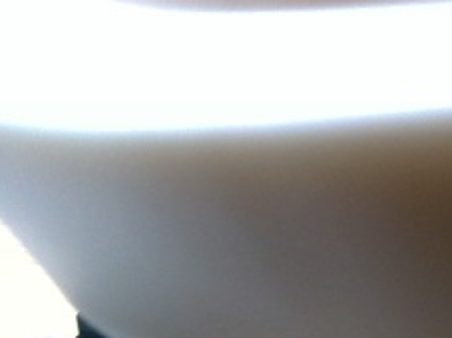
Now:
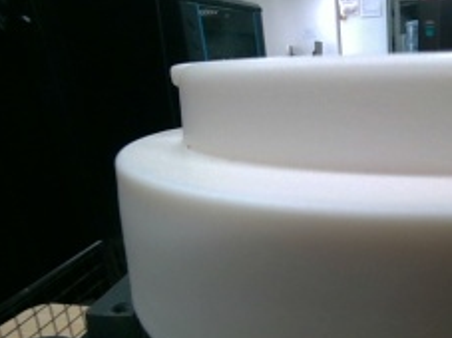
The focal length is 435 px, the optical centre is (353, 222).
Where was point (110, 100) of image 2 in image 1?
out of view
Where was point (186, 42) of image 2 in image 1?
out of view
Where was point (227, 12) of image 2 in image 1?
out of view
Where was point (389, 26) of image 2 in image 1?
out of view
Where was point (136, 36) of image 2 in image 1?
out of view
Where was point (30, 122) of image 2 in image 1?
out of view
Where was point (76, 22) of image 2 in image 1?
out of view
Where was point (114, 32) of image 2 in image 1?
out of view
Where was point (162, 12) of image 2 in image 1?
out of view
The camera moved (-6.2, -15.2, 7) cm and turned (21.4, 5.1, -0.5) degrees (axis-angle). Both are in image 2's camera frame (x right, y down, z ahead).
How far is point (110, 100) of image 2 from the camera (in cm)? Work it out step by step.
Match in image 1: out of view, so can't triangulate
Depth ≈ 124.7 cm
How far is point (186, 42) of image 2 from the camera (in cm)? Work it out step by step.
Match in image 1: out of view, so can't triangulate
Depth ≈ 124.3 cm
